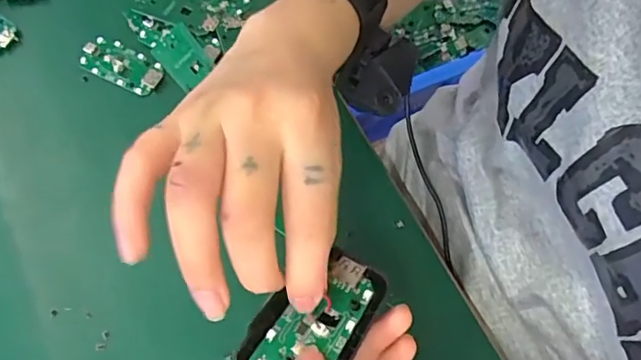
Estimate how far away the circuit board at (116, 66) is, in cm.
39.1
